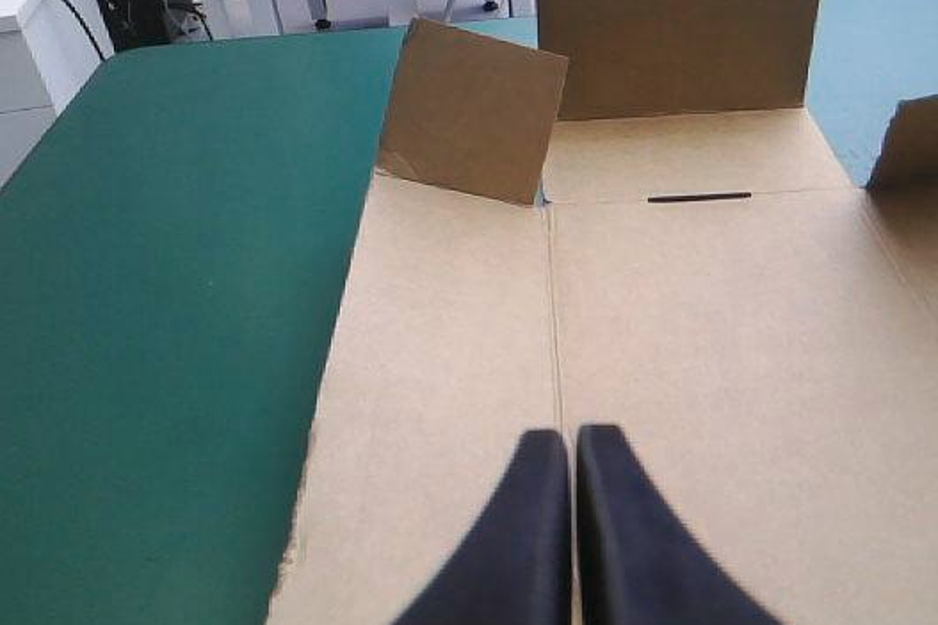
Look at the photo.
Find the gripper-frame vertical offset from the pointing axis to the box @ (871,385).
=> 113mm down.
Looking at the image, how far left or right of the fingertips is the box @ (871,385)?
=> 134mm to the right.
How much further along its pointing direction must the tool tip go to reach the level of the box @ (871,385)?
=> 235mm.
